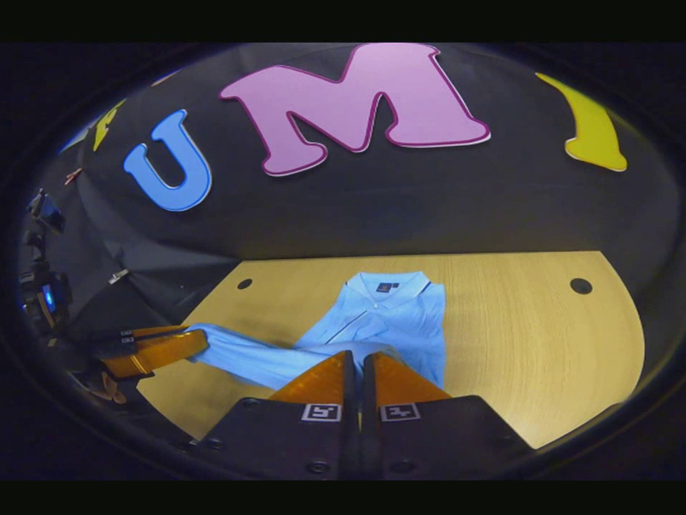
Seen from the camera, the shirt located at x=398, y=315 lies at a depth of 398 mm.
Measured point to point, the shirt located at x=398, y=315 and the spot at x=507, y=351 are 213 mm apart.
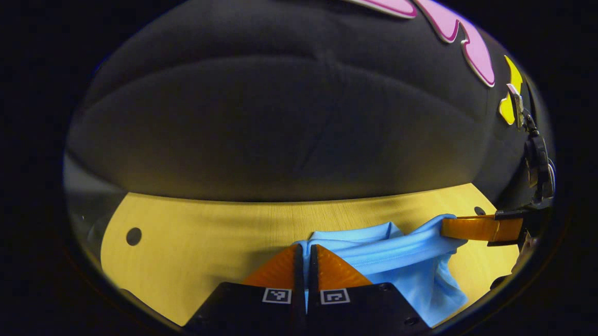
Seen from the camera, the pale wood-grain counter located at x=211, y=230 lies at a depth of 209 mm.
Measured point to point, the black cloth wall located at x=288, y=112 and the spot at x=359, y=66 are 70 mm apart.
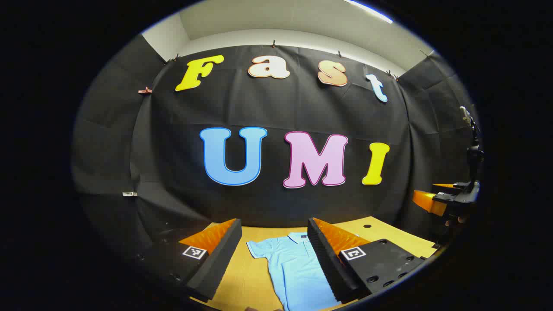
Seen from the camera, the spot at x=382, y=225 lies at a depth of 556 mm.
Measured point to point, the spot at x=341, y=191 and the spot at x=382, y=209 are 436 mm apart.
